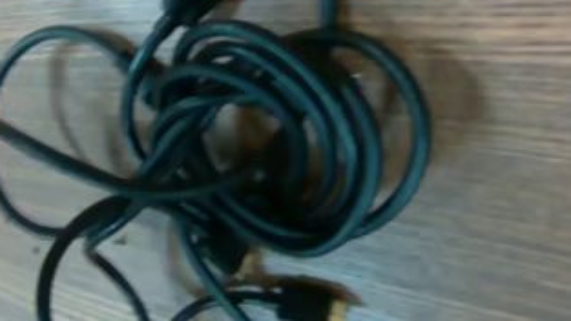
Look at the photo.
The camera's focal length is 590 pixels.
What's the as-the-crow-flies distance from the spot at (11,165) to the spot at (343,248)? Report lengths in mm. 196 mm
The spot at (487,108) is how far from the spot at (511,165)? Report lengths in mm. 19 mm
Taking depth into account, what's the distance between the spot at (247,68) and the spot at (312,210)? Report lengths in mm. 54 mm
